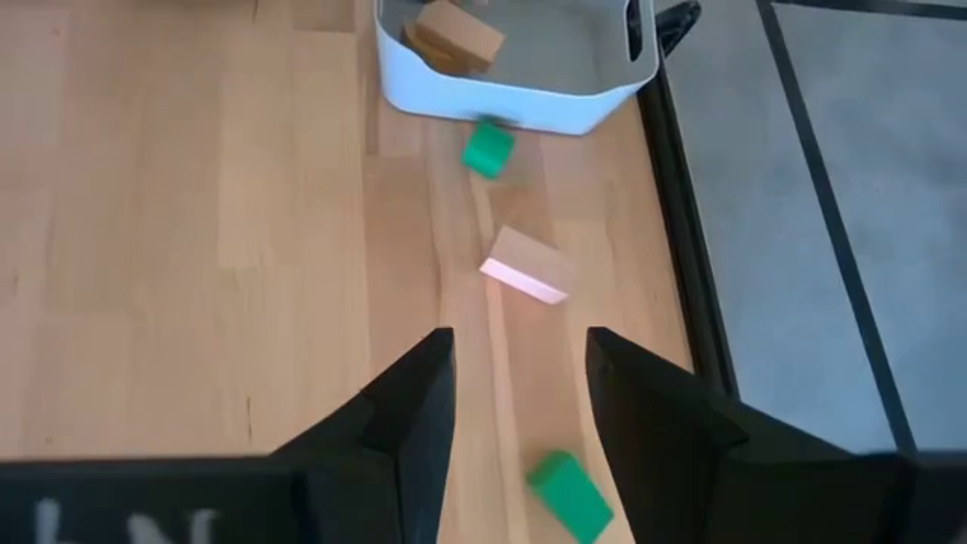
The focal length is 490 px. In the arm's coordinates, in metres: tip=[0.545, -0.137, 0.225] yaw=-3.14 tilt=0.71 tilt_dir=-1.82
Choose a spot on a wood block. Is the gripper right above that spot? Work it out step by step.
Wood block: pixel (525, 263)
Where the gripper would land: (424, 406)
Offset right in the image ~ 0.061 m
Offset up in the image ~ 0.094 m
Image right, in the arm's axes = (cos(yaw), sin(yaw)) = (cos(-3.14), sin(-3.14)) = (-1.000, -0.002)
Image up, in the arm's axes = (-sin(yaw), cos(yaw)) = (0.002, -1.000)
Move = offset right * image right + offset up * image up = 0.061 * (-1.000, -0.002) + 0.094 * (0.002, -1.000) = (-0.061, -0.094) m
Goal = tip + move = (0.545, -0.137) + (-0.061, -0.094) = (0.484, -0.231) m
Length of the move = sqrt((-0.061)**2 + (-0.094)**2) = 0.112 m
Lined up (within 0.02 m)? 0.112 >= 0.02, so no
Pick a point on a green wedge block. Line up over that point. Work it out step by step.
Green wedge block: pixel (559, 481)
Where the gripper would land: (424, 406)
Offset right in the image ~ 0.086 m
Offset up in the image ~ -0.046 m
Image right, in the arm's axes = (cos(yaw), sin(yaw)) = (cos(-3.14), sin(-3.14)) = (-1.000, -0.002)
Image up, in the arm's axes = (-sin(yaw), cos(yaw)) = (0.002, -1.000)
Move = offset right * image right + offset up * image up = 0.086 * (-1.000, -0.002) + (-0.046) * (0.002, -1.000) = (-0.086, 0.046) m
Goal = tip + move = (0.545, -0.137) + (-0.086, 0.046) = (0.459, -0.091) m
Length of the move = sqrt((-0.086)**2 + 0.046**2) = 0.098 m
Lined up already (within 0.02 m)? 0.098 >= 0.02, so no
